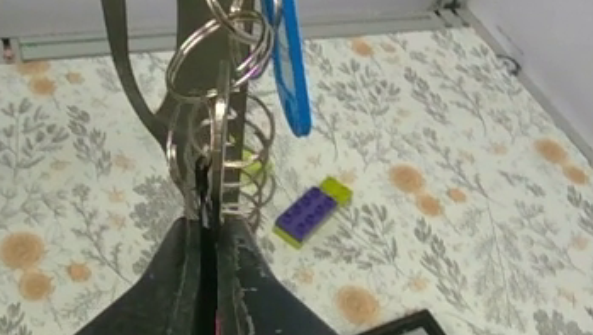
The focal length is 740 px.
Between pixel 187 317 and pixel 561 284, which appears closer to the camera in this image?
pixel 187 317

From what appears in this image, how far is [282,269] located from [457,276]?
0.172 m

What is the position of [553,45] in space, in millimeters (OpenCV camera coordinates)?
(321, -156, 967)

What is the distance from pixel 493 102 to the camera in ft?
3.064

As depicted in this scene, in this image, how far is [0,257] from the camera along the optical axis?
619 millimetres

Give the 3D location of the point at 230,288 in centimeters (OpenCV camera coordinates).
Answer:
(-1.0, 1.7, 10.5)

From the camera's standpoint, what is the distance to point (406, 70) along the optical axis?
94.0 centimetres

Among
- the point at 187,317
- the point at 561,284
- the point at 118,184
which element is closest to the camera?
the point at 187,317

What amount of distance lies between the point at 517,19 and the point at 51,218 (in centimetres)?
67.4

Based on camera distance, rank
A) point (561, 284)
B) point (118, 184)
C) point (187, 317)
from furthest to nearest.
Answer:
point (561, 284)
point (118, 184)
point (187, 317)

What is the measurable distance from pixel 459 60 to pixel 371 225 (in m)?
0.335

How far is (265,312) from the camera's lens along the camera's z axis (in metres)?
0.095

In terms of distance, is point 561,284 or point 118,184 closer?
point 118,184

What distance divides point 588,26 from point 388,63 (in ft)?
0.777

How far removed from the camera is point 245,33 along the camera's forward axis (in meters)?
0.162

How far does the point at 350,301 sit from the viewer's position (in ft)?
2.219

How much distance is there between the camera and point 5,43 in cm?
84.0

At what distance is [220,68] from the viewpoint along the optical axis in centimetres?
16.7

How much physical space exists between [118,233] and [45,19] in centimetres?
36.1

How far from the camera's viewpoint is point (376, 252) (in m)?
0.723

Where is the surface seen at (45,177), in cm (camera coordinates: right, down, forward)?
(-24.5, 1.0, 69.1)

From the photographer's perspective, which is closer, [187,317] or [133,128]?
[187,317]

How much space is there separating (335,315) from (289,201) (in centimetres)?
13.3
